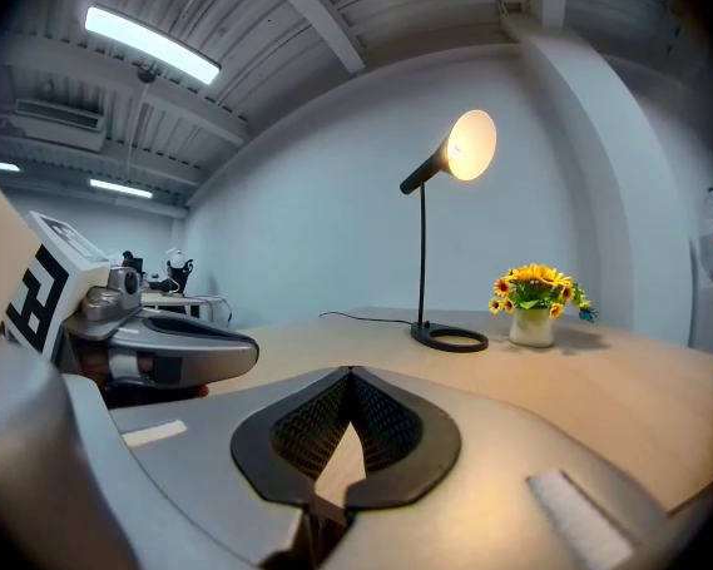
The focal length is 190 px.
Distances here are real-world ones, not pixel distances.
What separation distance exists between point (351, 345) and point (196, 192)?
4689 millimetres

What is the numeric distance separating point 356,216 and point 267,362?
107.4cm

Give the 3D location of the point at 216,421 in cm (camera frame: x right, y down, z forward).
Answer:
(-4.5, 4.5, 4.5)

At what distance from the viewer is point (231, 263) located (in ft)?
6.694

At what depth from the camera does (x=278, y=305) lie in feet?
5.140

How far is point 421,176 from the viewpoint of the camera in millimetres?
455

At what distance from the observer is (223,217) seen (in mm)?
2209

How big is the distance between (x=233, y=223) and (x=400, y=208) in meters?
2.089

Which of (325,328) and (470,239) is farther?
(470,239)

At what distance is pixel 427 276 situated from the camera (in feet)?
3.159

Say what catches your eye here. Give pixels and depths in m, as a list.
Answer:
- lamp [469, 148]: 0.310 m

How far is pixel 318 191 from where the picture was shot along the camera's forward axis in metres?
1.352

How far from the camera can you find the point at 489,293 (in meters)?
0.818

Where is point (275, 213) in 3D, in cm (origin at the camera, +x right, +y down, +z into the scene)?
(-76.5, -67.0, 161.6)

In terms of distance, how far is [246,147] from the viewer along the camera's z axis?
76.15 inches

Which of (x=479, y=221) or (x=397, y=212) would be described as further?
(x=397, y=212)

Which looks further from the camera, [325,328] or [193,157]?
[193,157]

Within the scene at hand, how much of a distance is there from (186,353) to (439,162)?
51.8cm
